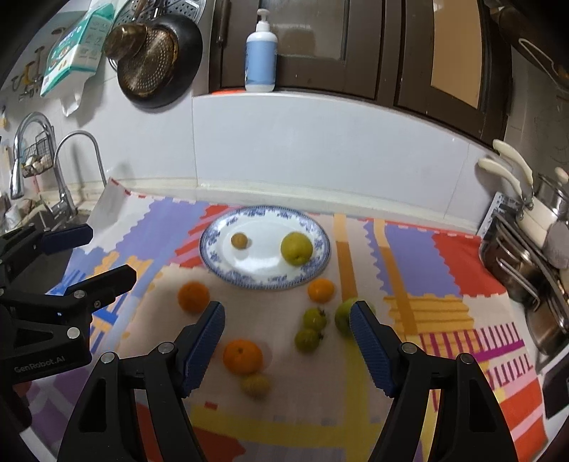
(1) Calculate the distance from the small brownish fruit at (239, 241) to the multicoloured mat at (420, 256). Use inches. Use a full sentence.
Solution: The 3D distance between the small brownish fruit at (239, 241) and the multicoloured mat at (420, 256) comes to 13.6 in.
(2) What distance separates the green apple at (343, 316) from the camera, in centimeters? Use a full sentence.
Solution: From the viewpoint of this photo, the green apple at (343, 316) is 23.6 cm away.
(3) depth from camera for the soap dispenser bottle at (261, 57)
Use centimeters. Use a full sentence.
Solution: The range from the camera to the soap dispenser bottle at (261, 57) is 28.9 cm.
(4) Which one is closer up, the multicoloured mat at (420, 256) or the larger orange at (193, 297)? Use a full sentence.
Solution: Of the two, the multicoloured mat at (420, 256) and the larger orange at (193, 297), the one nearest the camera is the larger orange.
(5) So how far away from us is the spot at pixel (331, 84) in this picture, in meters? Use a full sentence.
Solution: Looking through the camera, the spot at pixel (331, 84) is about 0.357 m away.
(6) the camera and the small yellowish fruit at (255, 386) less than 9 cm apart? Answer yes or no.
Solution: no
